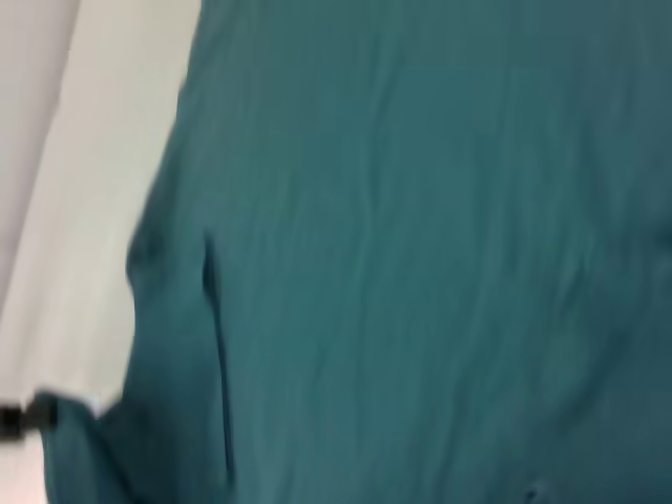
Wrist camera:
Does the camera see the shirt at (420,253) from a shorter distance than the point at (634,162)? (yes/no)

no

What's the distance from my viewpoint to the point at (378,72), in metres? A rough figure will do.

0.40 metres

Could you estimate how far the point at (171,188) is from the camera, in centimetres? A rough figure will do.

55 centimetres

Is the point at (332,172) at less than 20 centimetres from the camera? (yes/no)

no

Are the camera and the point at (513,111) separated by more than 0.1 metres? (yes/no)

yes

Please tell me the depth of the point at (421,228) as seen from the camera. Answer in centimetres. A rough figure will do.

34 centimetres

